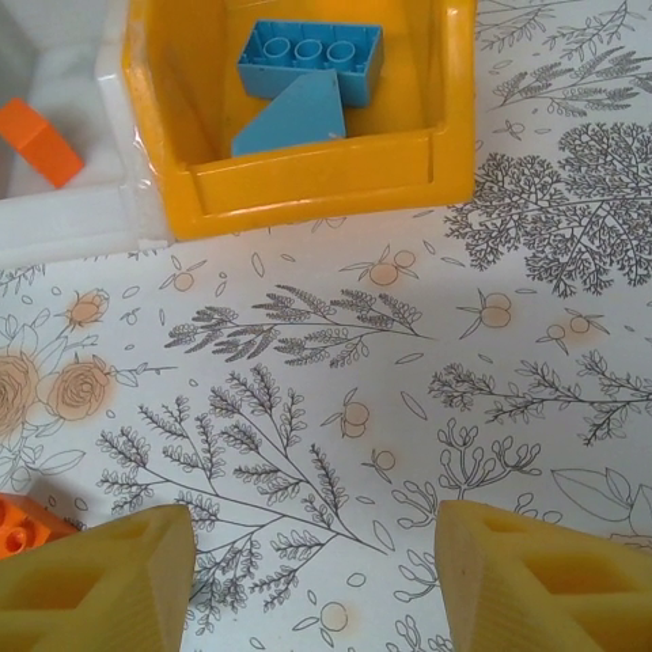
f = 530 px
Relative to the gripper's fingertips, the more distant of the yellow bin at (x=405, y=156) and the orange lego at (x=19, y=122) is the orange lego.
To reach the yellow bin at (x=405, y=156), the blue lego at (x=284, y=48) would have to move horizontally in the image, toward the right.
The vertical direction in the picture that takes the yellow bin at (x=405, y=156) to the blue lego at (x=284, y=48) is up.
